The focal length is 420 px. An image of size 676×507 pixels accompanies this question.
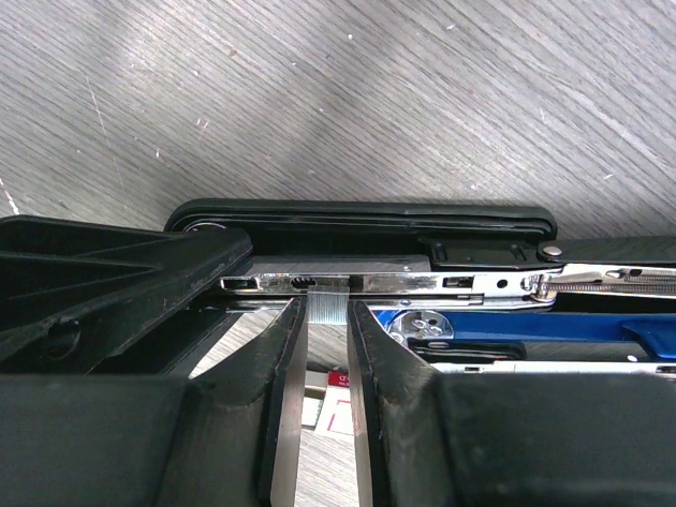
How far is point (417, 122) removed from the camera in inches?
6.02

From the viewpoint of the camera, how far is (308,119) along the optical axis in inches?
6.11

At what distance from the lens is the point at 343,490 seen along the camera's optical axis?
255 mm

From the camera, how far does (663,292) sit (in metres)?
0.163

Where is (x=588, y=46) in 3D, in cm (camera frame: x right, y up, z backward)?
(8.2, 6.8, -13.8)

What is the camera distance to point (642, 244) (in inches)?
6.37

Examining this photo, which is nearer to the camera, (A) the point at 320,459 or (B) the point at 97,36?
(B) the point at 97,36

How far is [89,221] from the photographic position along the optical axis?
0.182 metres

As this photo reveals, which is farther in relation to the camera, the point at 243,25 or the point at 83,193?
the point at 83,193

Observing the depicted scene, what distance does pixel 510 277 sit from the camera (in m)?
0.154

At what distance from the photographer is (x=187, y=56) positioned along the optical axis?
0.487 feet

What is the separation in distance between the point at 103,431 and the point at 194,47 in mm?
148

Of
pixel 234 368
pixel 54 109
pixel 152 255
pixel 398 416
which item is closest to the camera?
pixel 398 416

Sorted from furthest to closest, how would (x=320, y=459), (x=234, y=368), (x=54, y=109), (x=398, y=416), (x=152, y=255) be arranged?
(x=320, y=459) → (x=54, y=109) → (x=152, y=255) → (x=234, y=368) → (x=398, y=416)

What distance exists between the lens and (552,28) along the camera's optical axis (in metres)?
0.136

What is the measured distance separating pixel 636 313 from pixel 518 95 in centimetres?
10.3

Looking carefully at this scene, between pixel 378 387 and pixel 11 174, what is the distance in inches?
7.34

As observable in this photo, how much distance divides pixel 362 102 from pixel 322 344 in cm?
11.2

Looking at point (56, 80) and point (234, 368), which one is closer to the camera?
point (234, 368)

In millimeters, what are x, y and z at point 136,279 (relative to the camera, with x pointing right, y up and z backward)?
(-59, -8, -122)

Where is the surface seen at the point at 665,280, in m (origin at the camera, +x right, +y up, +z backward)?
(0.124, -0.010, -0.159)

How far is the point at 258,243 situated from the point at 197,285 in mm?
41

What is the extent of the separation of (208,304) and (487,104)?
0.405 feet
